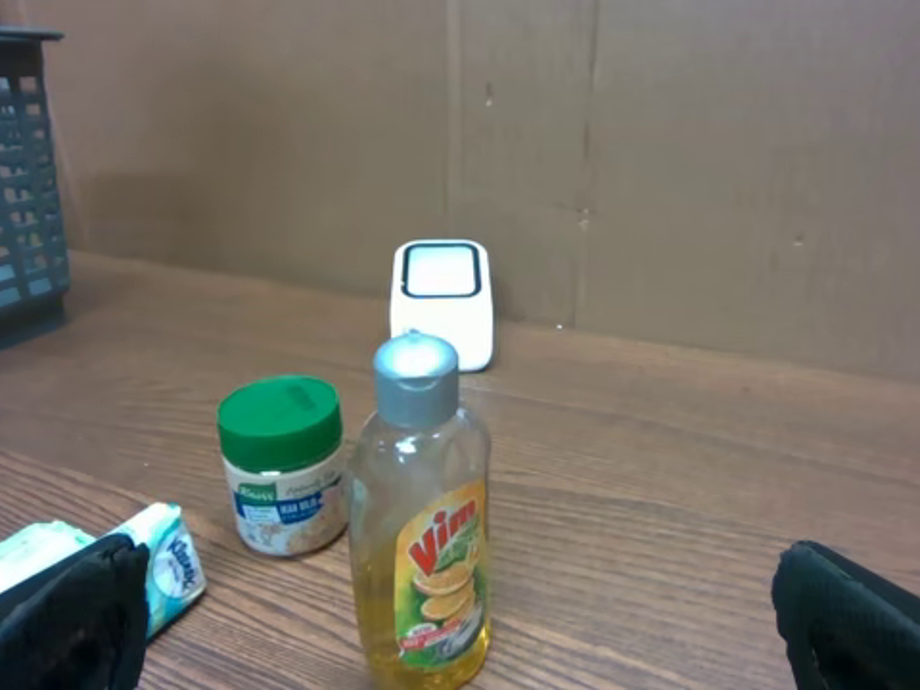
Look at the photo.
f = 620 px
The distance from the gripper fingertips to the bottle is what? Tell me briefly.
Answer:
Around 5.3 inches, I'd say.
